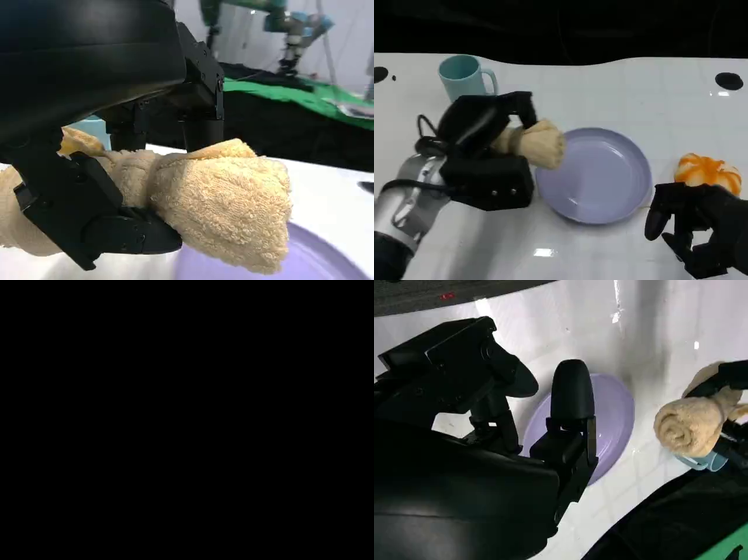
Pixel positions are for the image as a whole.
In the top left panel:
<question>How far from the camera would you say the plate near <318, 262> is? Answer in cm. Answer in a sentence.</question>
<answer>The plate near <318, 262> has a depth from the camera of 24.4 cm.</answer>
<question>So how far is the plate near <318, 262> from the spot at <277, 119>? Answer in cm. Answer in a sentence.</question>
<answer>The distance of the plate near <318, 262> from the spot at <277, 119> is about 56.6 cm.</answer>
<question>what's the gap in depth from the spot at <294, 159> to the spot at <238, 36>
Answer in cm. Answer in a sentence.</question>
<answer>The additional distance from the camera to the spot at <238, 36>, beyond the spot at <294, 159>, is 70.0 cm.</answer>
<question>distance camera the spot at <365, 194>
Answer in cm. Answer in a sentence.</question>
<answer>The picture puts the spot at <365, 194> at a depth of 43.4 cm.</answer>
